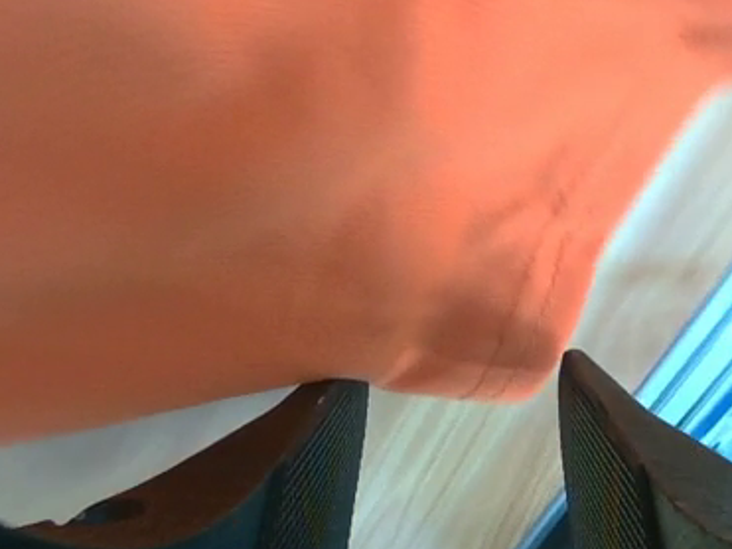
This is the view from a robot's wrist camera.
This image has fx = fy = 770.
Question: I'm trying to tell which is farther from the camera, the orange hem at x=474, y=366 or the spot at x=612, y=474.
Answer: The orange hem at x=474, y=366 is further.

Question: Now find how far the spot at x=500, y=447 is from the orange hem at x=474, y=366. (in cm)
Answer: Roughly 5.6 centimeters in a straight line.

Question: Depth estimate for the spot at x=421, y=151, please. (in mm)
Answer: 118 millimeters.

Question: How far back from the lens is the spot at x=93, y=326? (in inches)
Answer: The spot at x=93, y=326 sits about 4.5 inches away.

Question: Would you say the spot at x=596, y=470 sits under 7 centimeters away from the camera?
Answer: no

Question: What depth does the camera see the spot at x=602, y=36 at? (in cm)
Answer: I'd estimate 12.0 centimeters.

